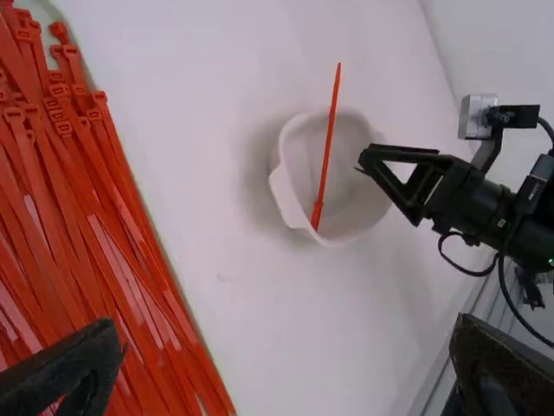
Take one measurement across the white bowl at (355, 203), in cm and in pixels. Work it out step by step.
True size ≈ 15.5 cm
Opposite edges: (319, 110), (337, 245)
Size in pixels = √((337 - 319)² + (245 - 110)²) = 136 px
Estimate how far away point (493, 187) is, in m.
0.31
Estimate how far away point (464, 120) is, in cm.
31.8
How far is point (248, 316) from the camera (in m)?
0.31
